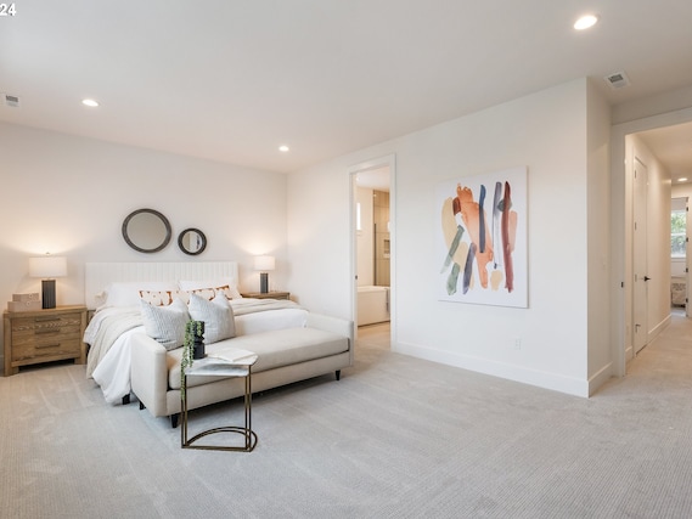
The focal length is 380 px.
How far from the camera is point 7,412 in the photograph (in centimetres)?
291

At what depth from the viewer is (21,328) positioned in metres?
3.96

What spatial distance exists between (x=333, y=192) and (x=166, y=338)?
3299 mm

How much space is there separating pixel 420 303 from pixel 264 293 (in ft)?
8.60

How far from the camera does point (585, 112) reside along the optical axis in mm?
3133

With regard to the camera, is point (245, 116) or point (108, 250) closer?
point (245, 116)

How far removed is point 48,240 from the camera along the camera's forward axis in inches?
177

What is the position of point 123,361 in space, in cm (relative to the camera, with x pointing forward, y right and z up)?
(305, -178, -82)

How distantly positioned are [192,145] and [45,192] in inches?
68.9

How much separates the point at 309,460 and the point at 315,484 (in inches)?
9.5

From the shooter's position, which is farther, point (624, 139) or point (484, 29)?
point (624, 139)

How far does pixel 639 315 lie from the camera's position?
14.8 feet

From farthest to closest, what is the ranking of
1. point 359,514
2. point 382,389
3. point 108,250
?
point 108,250, point 382,389, point 359,514

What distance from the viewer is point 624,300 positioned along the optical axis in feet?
12.2

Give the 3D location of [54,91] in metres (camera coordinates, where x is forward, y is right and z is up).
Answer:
(3.42, -2.61, 1.50)

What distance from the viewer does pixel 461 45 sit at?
2.64 metres

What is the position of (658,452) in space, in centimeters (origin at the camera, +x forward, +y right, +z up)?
(224, 187, -116)

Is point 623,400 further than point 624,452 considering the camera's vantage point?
Yes

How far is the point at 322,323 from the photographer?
13.3 feet

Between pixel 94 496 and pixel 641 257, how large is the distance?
5.68 m

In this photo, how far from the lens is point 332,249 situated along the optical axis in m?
5.63

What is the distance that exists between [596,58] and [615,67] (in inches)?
10.5

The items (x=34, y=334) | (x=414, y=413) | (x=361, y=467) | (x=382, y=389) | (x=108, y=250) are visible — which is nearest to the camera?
(x=361, y=467)
